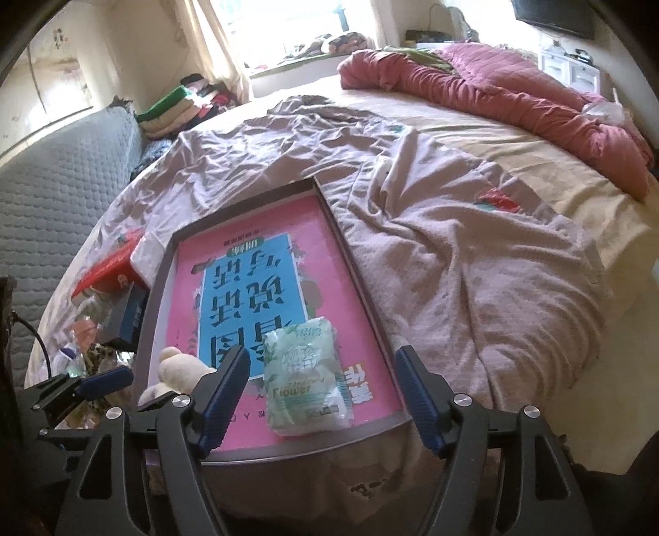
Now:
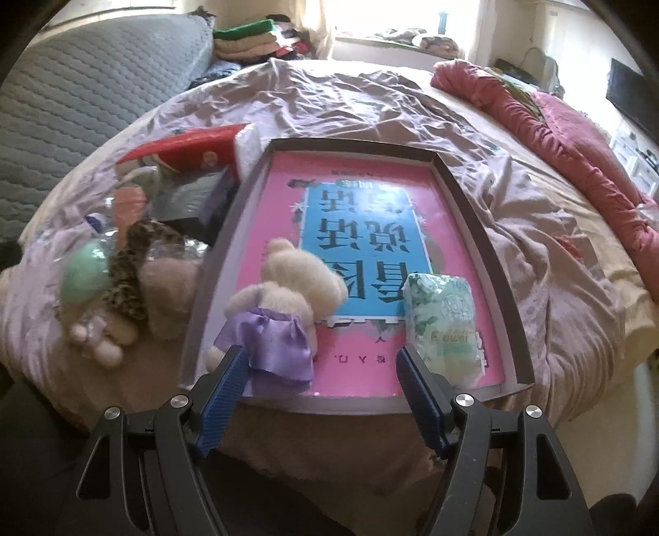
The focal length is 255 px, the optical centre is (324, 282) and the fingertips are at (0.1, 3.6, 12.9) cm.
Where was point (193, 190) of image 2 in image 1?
[116, 312]
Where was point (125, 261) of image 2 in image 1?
[90, 379]
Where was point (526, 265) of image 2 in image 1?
[427, 257]
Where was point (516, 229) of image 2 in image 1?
[414, 218]
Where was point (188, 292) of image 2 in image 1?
[125, 396]
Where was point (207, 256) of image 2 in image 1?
[134, 362]
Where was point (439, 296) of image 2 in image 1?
[280, 352]
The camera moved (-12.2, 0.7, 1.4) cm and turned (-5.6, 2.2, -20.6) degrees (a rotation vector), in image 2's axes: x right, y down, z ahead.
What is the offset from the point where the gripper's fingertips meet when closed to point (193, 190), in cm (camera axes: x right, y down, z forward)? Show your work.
Same point in image 1: (116, 312)
Lens distortion: too large to triangulate
Estimated depth ≈ 18.8 cm
Right of the camera ≈ -11.3 cm
Down from the camera ≈ -7.9 cm
From the fingertips = (right, down, depth) - fingertips = (-11.3, -7.9, 18.8) - (0.1, 3.6, 12.9) = (-11.4, -11.5, 5.9) cm
Between the fingers? no
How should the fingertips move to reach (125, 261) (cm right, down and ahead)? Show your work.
Same point in image 1: (90, 379)
Lens distortion: too large to triangulate
Estimated depth ≈ 15.9 cm
Right of the camera ≈ -16.1 cm
Down from the camera ≈ -1.7 cm
From the fingertips = (right, down, depth) - fingertips = (-16.1, -1.7, 15.9) - (0.1, 3.6, 12.9) = (-16.2, -5.3, 3.0) cm
Between the fingers? no
